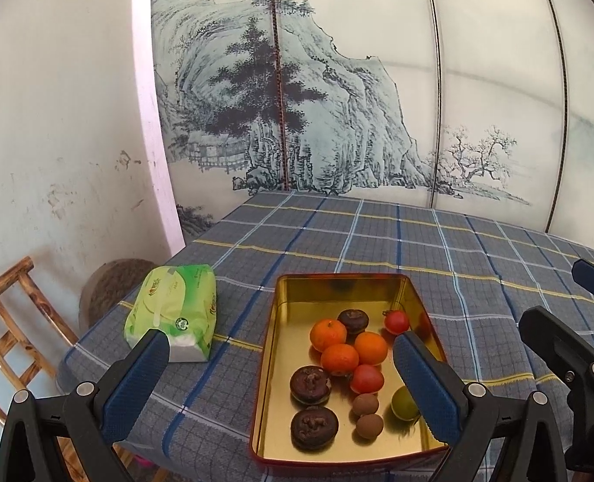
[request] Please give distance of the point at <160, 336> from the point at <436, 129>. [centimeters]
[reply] Straight line: 86.1 centimeters.
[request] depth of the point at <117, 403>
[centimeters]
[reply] Roughly 5.4 centimeters from the viewpoint.
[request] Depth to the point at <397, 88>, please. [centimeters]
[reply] I'd say 66.0 centimeters.
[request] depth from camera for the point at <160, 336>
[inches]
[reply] About 3.5 inches from the camera.
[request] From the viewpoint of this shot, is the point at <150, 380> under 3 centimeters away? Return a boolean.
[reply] False
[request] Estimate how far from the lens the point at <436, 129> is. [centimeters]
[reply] It's 68.9 centimeters away.
